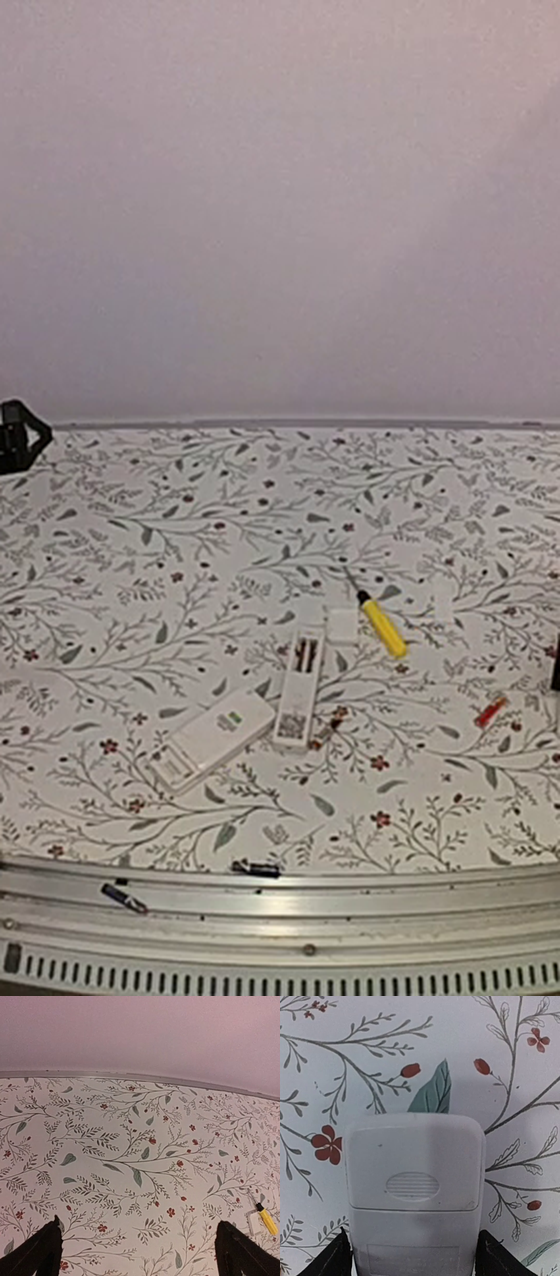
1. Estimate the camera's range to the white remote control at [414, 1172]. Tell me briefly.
Roughly 7.2cm.
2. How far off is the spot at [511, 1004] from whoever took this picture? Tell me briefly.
Roughly 8.2cm from the viewpoint.
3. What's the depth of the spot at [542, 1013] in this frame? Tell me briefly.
Roughly 8.2cm from the viewpoint.
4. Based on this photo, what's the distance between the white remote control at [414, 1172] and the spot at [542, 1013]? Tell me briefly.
Straight line: 9.5cm.
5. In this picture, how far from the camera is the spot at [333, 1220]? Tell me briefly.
I'd say 9.7cm.
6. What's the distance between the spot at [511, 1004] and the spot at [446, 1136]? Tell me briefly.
Approximately 7.1cm.
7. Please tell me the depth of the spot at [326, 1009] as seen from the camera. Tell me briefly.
Depth: 8.4cm.
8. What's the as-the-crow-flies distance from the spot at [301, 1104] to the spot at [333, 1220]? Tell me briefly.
Roughly 5.9cm.
